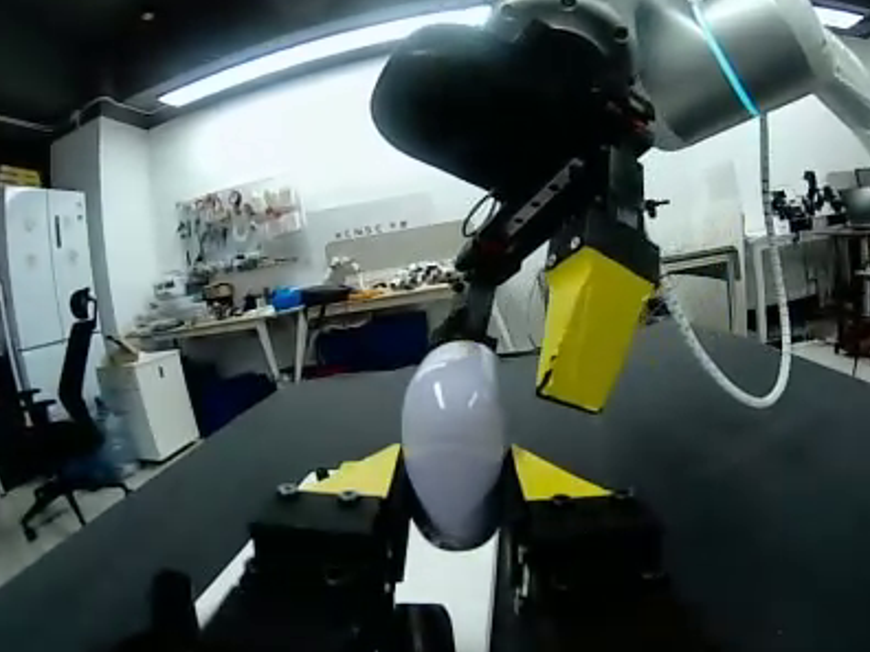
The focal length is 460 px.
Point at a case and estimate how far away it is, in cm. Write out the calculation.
Pixel: (453, 431)
Edge pixels: (400, 445), (506, 445)
Size in pixels = 506 - 400 = 106 px
Actual size ≈ 2.6 cm
Depth = focal length · actual size / size in pixels = 460 · 2.6 / 106 = 11.3 cm
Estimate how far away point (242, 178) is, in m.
3.250
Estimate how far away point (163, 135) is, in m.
3.314
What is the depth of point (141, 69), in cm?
282.4
